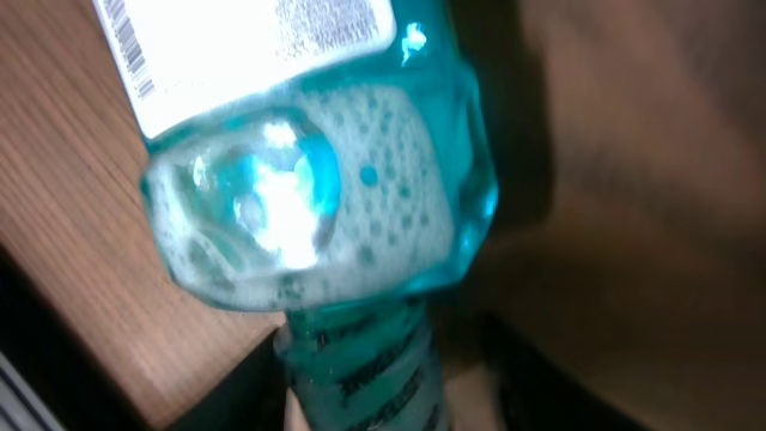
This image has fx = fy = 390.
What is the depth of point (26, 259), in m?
0.157
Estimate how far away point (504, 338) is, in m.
0.082
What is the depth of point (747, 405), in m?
0.080
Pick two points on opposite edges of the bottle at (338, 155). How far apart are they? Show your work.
True size ≈ 6.2 cm
Opposite edges: (150, 155), (488, 155)
Size in pixels = 488 - 150 = 338 px
